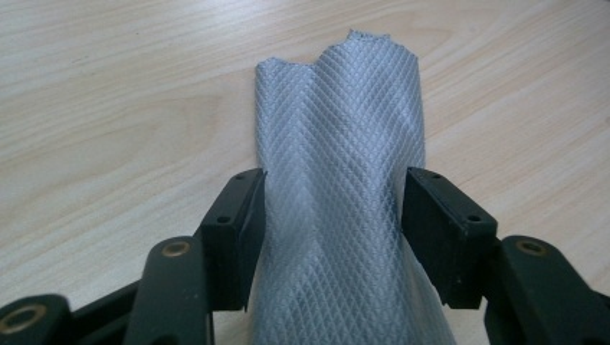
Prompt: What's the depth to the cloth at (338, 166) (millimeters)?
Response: 114 mm.

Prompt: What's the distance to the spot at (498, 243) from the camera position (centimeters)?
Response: 6.6 cm.

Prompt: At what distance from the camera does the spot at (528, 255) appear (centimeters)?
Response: 6.2 cm.

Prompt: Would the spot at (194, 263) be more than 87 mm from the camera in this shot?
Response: No.

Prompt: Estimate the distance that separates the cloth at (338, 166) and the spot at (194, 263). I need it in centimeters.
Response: 6.6 cm.

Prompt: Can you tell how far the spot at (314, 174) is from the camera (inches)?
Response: 4.7 in.

